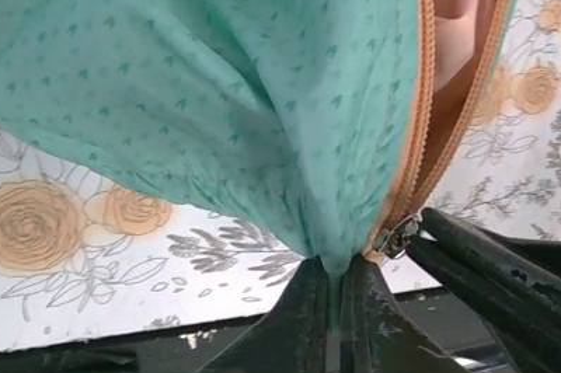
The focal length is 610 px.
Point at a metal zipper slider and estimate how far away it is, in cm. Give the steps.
Position in the image: (391, 243)
Edge pixels: (382, 254), (418, 217)
Size in pixels = sqrt((418 - 382)**2 + (254 - 217)**2) = 52 px
True size ~ 1.2 cm
Depth = focal length * true size / size in pixels = 610 * 1.2 / 52 = 14.1 cm
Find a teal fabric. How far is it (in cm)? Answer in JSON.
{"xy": [119, 25], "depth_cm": 13.6}
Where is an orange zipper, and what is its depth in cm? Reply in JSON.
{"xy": [413, 190], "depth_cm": 13.7}
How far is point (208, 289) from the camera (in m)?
0.28
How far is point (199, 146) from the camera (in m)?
0.14
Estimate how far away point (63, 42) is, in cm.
14.3
